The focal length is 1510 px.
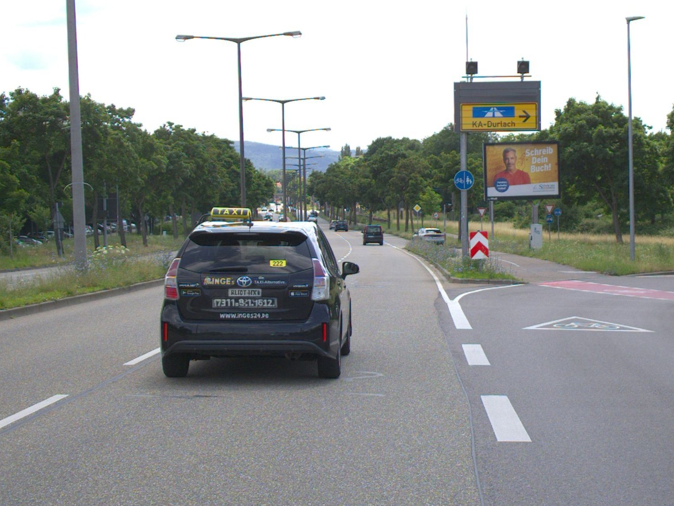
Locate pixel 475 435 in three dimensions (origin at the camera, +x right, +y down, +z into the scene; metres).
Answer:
(1.00, 1.31, 10.85)

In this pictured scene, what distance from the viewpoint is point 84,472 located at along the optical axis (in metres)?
9.07

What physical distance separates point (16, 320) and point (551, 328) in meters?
8.06

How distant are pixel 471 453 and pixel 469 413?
2063 millimetres

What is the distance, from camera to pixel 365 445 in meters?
10.4

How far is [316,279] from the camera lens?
13.5 metres

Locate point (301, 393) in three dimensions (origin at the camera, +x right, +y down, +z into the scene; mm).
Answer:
(-312, 1236, 13396)

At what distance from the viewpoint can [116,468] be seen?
9230 mm

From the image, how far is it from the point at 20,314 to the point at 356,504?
55.5 ft

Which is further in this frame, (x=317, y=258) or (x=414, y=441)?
(x=317, y=258)

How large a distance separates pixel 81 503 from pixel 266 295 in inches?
222

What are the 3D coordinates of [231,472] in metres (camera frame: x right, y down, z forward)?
(-0.64, 1.32, 9.19)

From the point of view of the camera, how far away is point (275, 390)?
1374cm

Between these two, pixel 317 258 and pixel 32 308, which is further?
pixel 32 308

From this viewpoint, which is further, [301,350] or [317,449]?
[301,350]

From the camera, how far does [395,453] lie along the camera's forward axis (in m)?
9.81

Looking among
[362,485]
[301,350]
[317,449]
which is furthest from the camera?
[301,350]

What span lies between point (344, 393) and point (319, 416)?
162 centimetres

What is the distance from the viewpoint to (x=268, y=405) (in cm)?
1252

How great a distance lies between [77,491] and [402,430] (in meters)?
3.18

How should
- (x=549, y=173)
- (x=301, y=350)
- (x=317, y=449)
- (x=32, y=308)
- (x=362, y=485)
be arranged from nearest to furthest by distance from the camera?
(x=362, y=485) → (x=317, y=449) → (x=301, y=350) → (x=32, y=308) → (x=549, y=173)

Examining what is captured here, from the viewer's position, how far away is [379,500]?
819 centimetres

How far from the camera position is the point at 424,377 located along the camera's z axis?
14.9 meters
